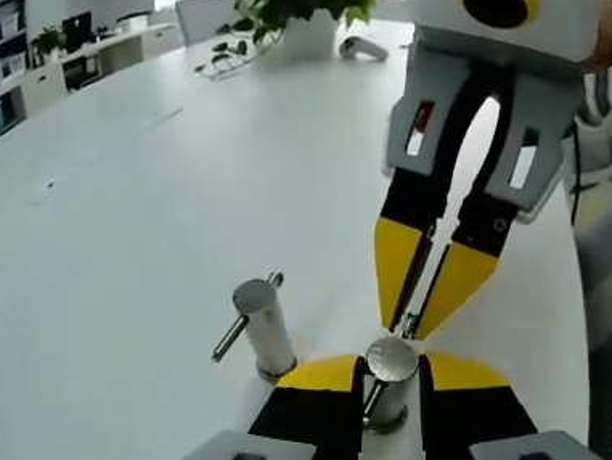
At what distance from the camera does the point at column 204, row 420 appear?
[1] 15.9 cm [2] 8.1 cm
[1]
Estimate the distance that separates the point at column 156, row 7 and the point at column 214, row 394.
[1] 454.3 cm [2] 833.6 cm
[1]
At what distance from the camera does the point at column 465, row 264 appear?
[1] 12.2 cm [2] 19.7 cm [3] 4.7 cm [4] 7.6 cm
[1]
What's the depth to the point at column 556, row 110?
[1] 6.3 cm [2] 10.4 cm
[2]
